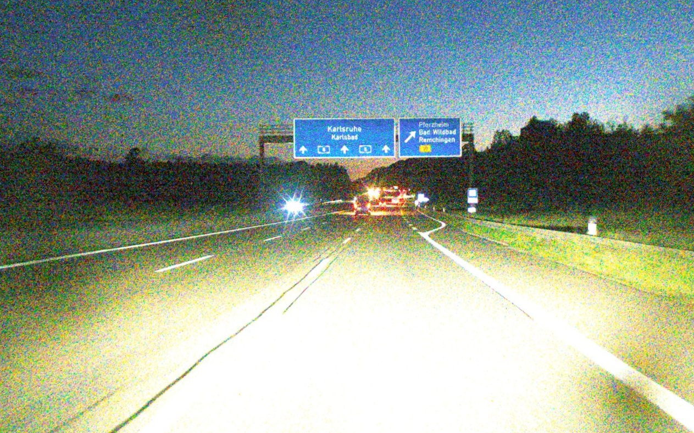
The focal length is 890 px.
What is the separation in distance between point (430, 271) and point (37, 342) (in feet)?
37.9

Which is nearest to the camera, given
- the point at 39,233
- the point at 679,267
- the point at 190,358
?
the point at 190,358

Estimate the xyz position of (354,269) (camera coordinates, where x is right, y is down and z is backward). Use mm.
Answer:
(188, 1165, -20666)

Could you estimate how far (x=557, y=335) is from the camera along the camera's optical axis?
34.1ft

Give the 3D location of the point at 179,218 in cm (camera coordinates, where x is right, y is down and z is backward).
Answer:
(-825, 7, -4443)

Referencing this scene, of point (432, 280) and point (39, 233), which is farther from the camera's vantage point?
point (39, 233)

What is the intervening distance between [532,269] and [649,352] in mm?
12315

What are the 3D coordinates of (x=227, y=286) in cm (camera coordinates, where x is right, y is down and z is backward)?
(-212, 120, -1603)

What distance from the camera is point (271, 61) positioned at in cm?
7998

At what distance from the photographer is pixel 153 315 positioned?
38.8ft

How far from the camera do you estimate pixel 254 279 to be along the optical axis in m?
17.6

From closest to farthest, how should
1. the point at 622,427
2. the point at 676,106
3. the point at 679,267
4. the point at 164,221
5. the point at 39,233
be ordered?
the point at 622,427 → the point at 679,267 → the point at 39,233 → the point at 164,221 → the point at 676,106

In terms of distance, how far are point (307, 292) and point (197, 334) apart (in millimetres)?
4941

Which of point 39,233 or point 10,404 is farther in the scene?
point 39,233

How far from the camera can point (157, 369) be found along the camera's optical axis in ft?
26.6

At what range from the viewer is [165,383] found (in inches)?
292

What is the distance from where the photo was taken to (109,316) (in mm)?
11779

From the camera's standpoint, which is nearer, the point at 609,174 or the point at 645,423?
the point at 645,423

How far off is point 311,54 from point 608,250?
61158mm

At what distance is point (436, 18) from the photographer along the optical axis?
79.0 m

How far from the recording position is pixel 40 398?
22.8ft

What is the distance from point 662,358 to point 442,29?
72.6 meters

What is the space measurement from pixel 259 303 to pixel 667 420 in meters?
8.13
